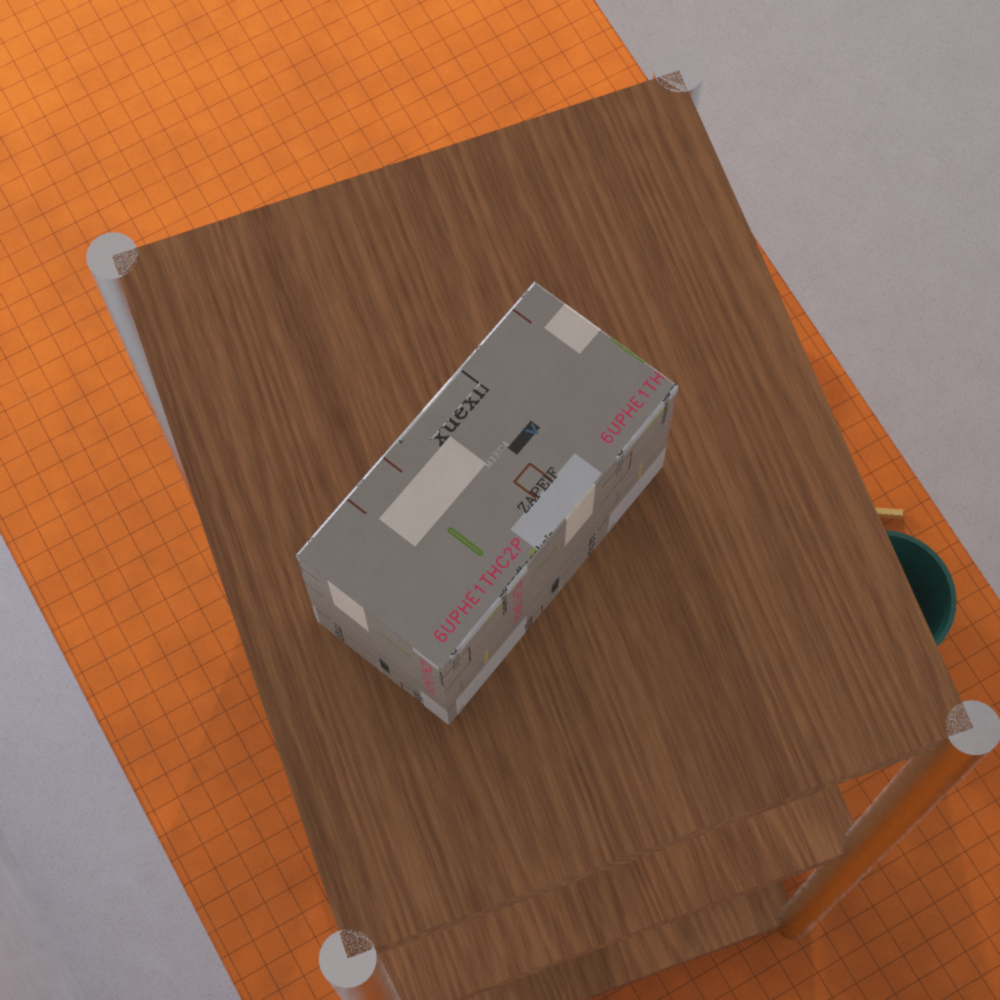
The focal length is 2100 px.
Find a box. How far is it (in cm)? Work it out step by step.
Position in the image: (489, 501)
Opposite edges: (360, 654), (618, 342)
Size in the image = √((618 − 360)² + (654 − 342)²) = 405 px
Physical size ≈ 14.3 cm
Distance = focal length × physical size ÷ size in the image = 2100 × 14.3 ÷ 405 = 74.1 cm
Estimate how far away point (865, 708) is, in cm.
74.6
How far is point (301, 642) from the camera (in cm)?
75.5
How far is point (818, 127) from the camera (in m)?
2.160
